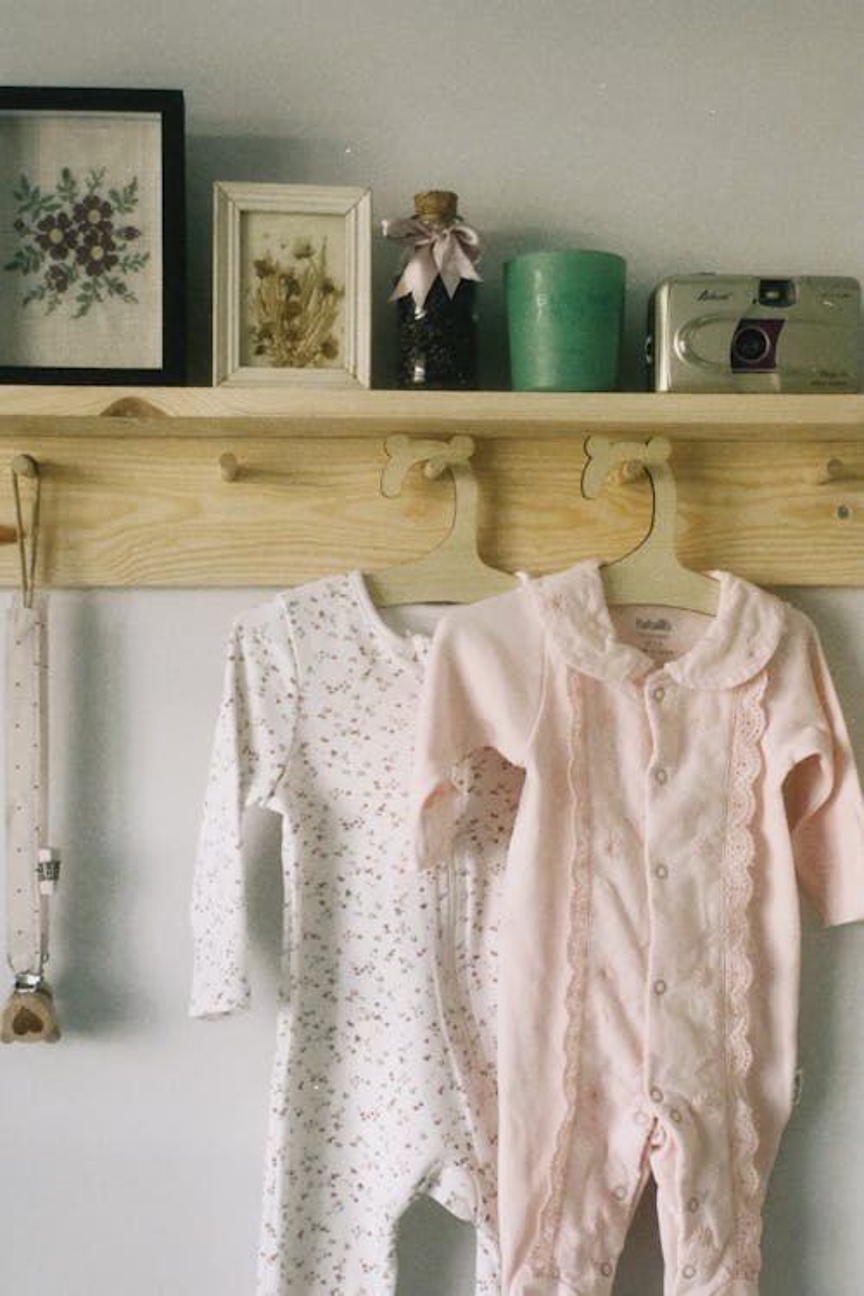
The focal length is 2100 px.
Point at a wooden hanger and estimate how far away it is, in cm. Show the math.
Pixel: (660, 538)
Edge pixels: (617, 441), (676, 607)
Size in pixels = sqrt((676 - 617)**2 + (607 - 441)**2) = 176 px
Actual size ~ 10.2 cm
Depth = focal length * actual size / size in pixels = 2100 * 10.2 / 176 = 121.7 cm
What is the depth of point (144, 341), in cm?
118.6
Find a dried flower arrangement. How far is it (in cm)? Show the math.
Pixel: (296, 310)
Edge pixels: (292, 367), (298, 239)
Size in pixels = sqrt((298 - 292)**2 + (367 - 239)**2) = 128 px
Actual size ~ 7.2 cm
Depth = focal length * actual size / size in pixels = 2100 * 7.2 / 128 = 118.1 cm
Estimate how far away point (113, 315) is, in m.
1.186
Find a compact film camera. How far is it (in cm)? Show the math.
Pixel: (754, 334)
Edge pixels: (648, 336), (859, 332)
Size in pixels = sqrt((859 - 648)**2 + (336 - 332)**2) = 211 px
Actual size ~ 11.9 cm
Depth = focal length * actual size / size in pixels = 2100 * 11.9 / 211 = 118.4 cm
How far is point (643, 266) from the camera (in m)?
1.271
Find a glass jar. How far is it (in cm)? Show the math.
Pixel: (438, 298)
Edge pixels: (436, 190), (438, 389)
Size in pixels = sqrt((438 - 436)**2 + (389 - 190)**2) = 199 px
Actual size ~ 11.3 cm
Depth = focal length * actual size / size in pixels = 2100 * 11.3 / 199 = 119.2 cm
